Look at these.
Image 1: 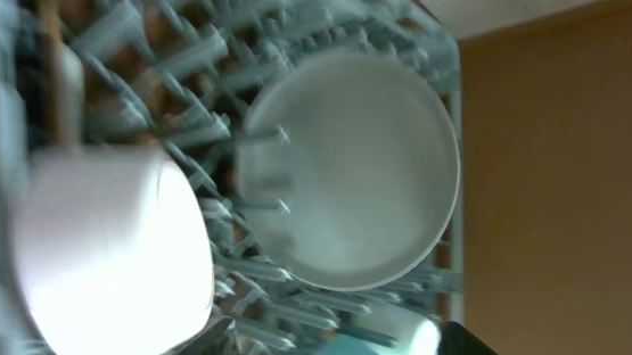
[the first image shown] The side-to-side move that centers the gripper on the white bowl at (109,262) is 4.2 inches to the left.
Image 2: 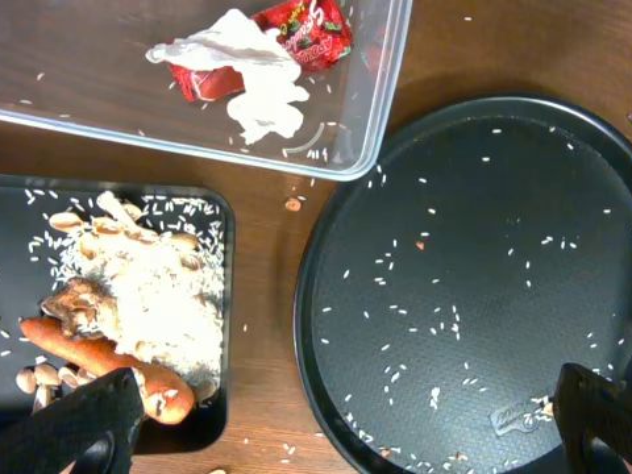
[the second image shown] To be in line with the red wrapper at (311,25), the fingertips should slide 1.1 inches to the left.
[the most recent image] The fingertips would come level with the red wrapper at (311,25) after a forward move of 10.6 inches.
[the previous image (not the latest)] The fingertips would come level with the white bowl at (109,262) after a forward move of 2.9 inches.
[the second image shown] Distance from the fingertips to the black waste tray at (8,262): 12.4 inches.
